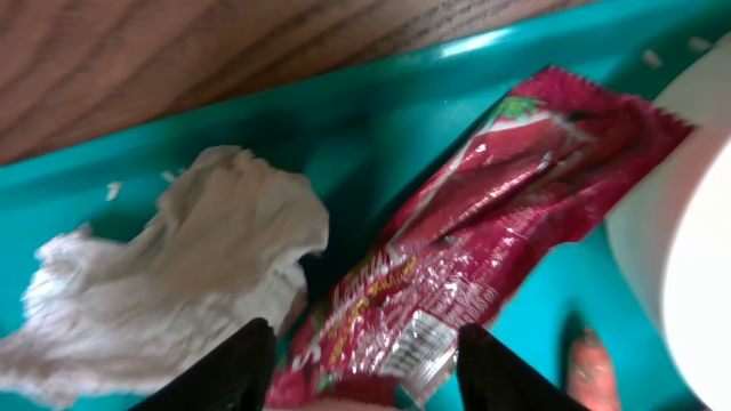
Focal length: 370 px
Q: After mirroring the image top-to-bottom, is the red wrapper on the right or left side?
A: right
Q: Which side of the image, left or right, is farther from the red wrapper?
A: left
